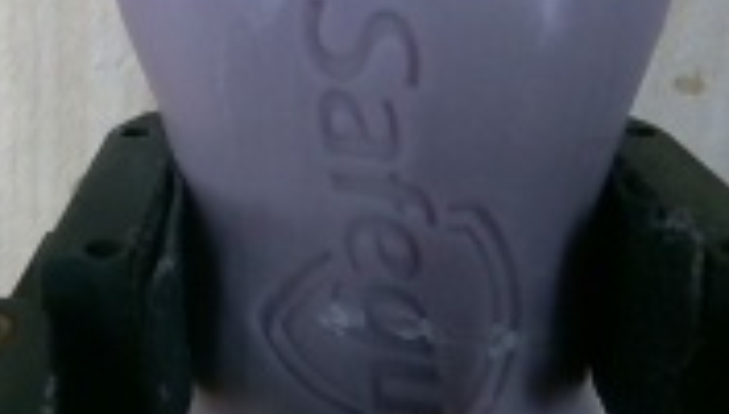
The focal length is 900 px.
depth of point x=64, y=31
Answer:
About 115 millimeters
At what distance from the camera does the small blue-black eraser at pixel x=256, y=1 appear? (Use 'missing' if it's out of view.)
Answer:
missing
what depth is point x=134, y=370 at
Answer:
About 69 millimeters
